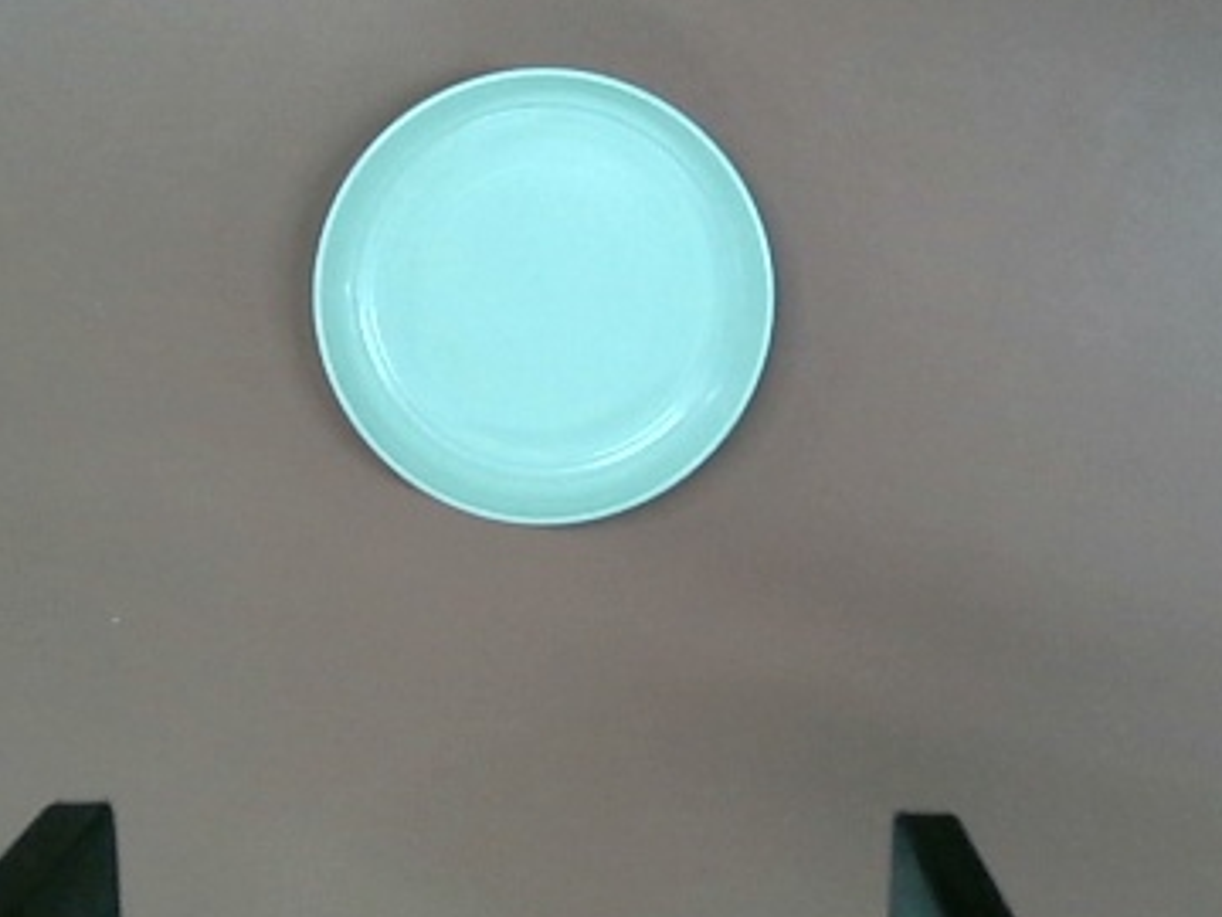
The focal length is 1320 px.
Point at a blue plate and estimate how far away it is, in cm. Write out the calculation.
Pixel: (544, 273)
Opposite edges: (317, 295), (772, 295)
Apparent size = 772 - 317 = 455 px
Actual size: about 19.9 cm
Distance from the camera = focal length * actual size / apparent size = 1320 * 19.9 / 455 = 57.7 cm
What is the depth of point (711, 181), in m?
0.575
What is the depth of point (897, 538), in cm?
61.8
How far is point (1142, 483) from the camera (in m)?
0.619
